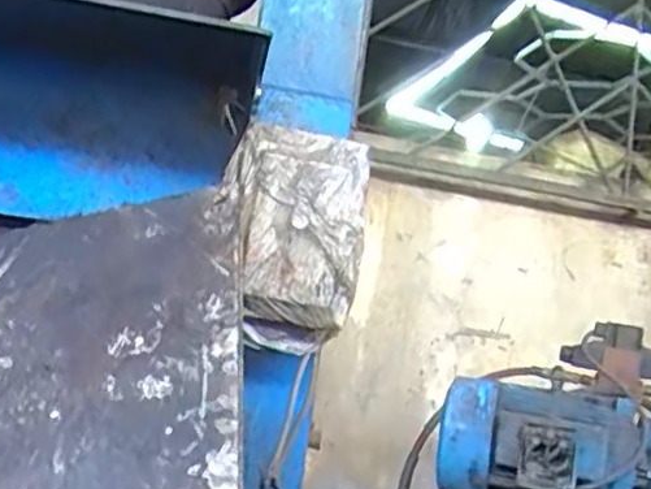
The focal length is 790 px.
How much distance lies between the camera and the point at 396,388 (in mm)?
1754

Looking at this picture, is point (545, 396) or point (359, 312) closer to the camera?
point (545, 396)

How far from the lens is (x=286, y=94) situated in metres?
1.203

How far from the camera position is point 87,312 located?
1085mm

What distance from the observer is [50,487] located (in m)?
1.019

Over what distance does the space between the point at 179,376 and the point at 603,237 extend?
125.8 cm

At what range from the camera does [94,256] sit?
1.104m

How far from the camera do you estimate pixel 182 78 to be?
1124 mm

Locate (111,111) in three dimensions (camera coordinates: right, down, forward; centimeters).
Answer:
(-31.5, -19.6, 116.9)

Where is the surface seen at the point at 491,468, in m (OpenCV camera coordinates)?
(0.237, 0.319, 1.115)

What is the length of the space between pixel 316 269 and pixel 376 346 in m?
0.689

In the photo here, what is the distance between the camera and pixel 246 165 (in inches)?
42.61

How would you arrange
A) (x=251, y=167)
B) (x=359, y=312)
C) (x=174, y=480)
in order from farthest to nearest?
(x=359, y=312) > (x=251, y=167) > (x=174, y=480)

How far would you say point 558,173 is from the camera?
1864 millimetres

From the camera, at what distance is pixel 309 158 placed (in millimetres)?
1098

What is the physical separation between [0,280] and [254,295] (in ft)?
1.198

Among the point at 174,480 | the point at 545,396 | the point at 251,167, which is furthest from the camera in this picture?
the point at 545,396

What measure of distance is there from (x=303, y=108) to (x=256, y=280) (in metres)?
0.285

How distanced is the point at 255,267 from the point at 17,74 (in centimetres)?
45.4

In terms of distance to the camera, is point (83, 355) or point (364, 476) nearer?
point (83, 355)

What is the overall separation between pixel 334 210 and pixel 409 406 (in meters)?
0.809

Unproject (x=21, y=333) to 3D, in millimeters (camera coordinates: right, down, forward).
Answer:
(-414, 121, 1085)
